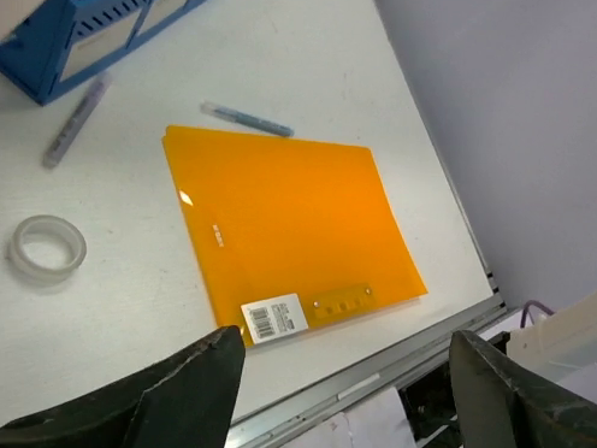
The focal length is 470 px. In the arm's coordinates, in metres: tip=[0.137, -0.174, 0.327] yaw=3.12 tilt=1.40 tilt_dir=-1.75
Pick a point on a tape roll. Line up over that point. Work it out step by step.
Tape roll: pixel (46, 225)
Going straight down, the gripper lands at: (78, 437)
Gap right in the picture ≈ -0.065 m
Gap up in the picture ≈ 0.157 m
Picture right, in the arm's axes = (cos(yaw), sin(yaw)) = (cos(3.12), sin(3.12)) = (-1.000, 0.022)
Picture up, in the arm's axes = (-sin(yaw), cos(yaw)) = (-0.022, -1.000)
Move = gap right * picture right + gap up * picture up = -0.065 * (-1.000, 0.022) + 0.157 * (-0.022, -1.000) = (0.062, -0.158) m
New position = tip + move = (0.137, -0.174) + (0.062, -0.158) = (0.199, -0.332) m
Length of the move = sqrt(0.062^2 + (-0.158)^2) = 0.170 m
Lined up already (within 0.02 m)? 0.170 >= 0.02, so no
